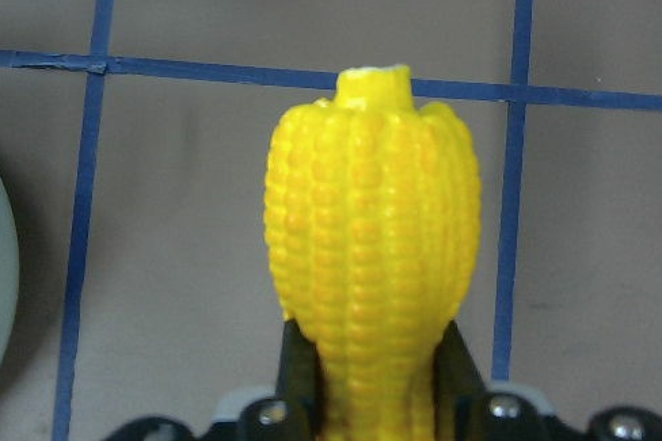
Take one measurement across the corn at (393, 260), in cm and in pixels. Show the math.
Real size ≈ 4.4 cm
Edges: (270, 260), (474, 260)
Size in pixels = 474 - 270 = 204 px
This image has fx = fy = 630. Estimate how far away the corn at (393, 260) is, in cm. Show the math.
Depth = focal length · real size / size in pixels = 630 · 4.4 / 204 = 13.6 cm
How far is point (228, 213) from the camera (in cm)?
35.7
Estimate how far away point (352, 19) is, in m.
0.361
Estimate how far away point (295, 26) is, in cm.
36.1
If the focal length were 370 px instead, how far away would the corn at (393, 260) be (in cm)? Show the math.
Depth = focal length · real size / size in pixels = 370 · 4.4 / 204 = 8.0 cm
